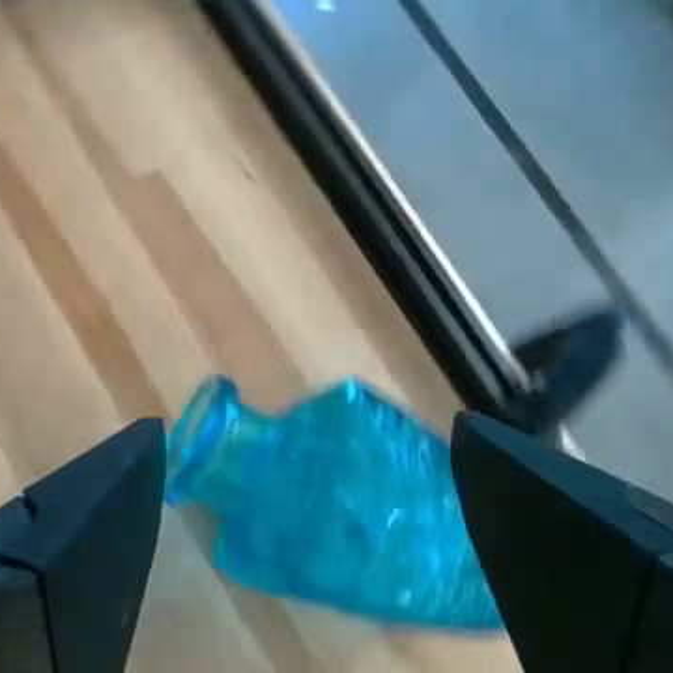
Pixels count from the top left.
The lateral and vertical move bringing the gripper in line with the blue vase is 0.011 meters to the right and 0.053 meters down.
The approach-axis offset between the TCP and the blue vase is 0.067 meters.
